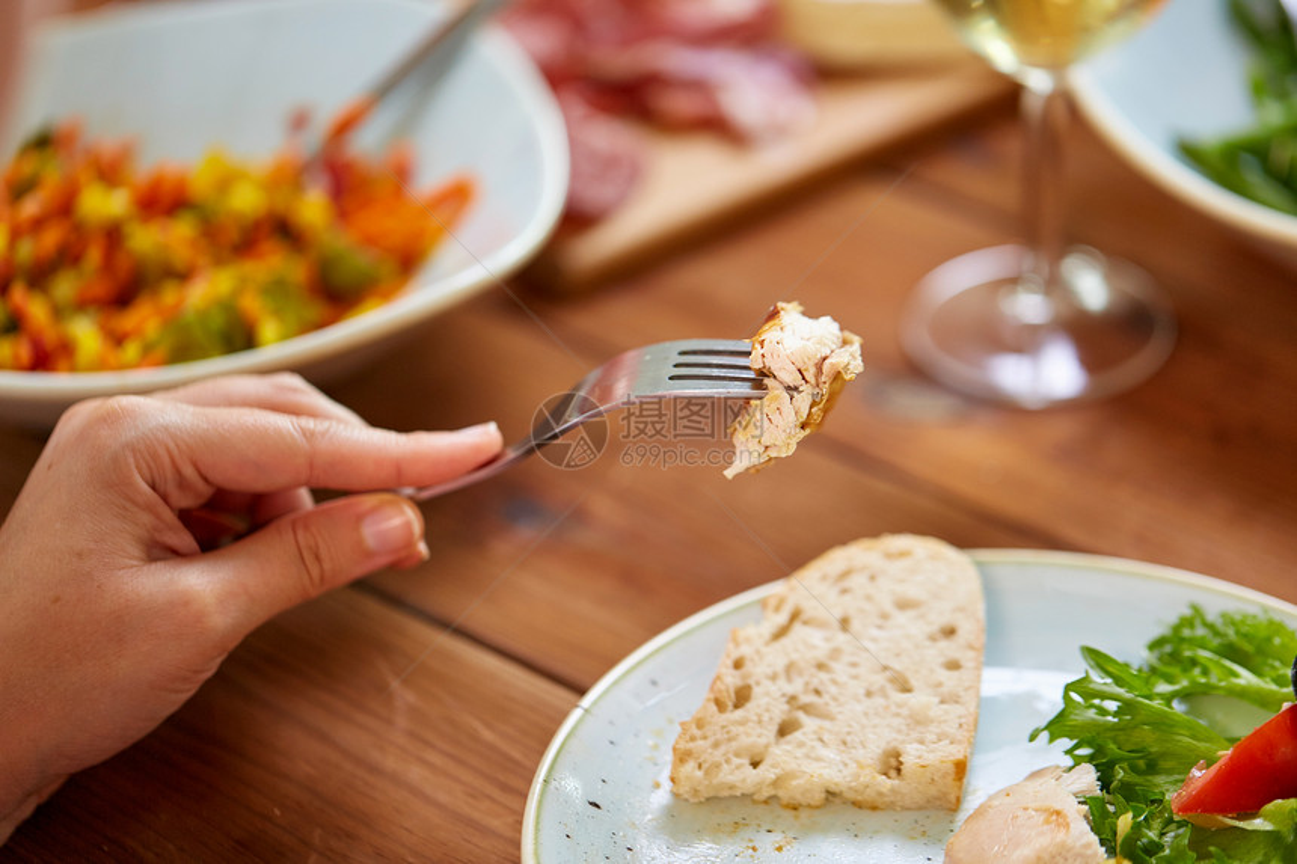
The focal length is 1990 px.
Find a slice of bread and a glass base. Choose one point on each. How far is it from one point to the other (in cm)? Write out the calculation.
Slice of bread: at (846, 685), depth ≈ 47.5 cm
Glass base: at (1036, 327), depth ≈ 63.6 cm
Gap across the image ≈ 12.1 cm
Depth gap = 63.6 - 47.5 = 16.1 cm
Straight-line distance = sqrt(gap across the image^2 + depth gap^2) = sqrt(12.1^2 + 16.1^2) = 20.1 cm
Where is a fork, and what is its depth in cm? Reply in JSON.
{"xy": [628, 391], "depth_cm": 43.8}
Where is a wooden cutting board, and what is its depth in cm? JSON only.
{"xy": [763, 172], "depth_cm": 72.0}
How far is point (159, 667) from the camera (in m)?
0.46
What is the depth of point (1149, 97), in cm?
65.7
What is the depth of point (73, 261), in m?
0.63
